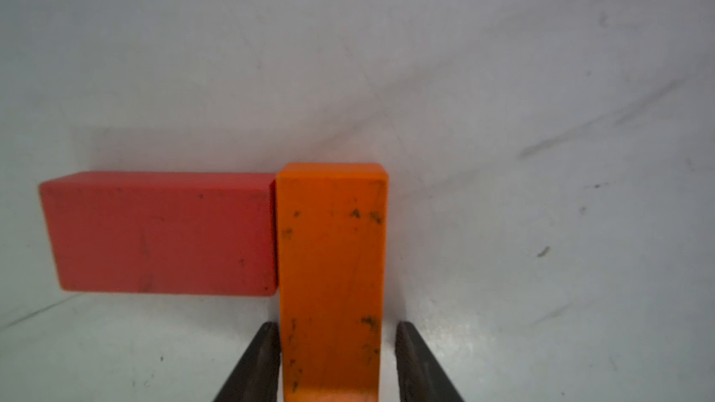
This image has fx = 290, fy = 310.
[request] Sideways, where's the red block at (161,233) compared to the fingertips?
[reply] 42mm to the left
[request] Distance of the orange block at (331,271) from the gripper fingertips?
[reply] 35mm
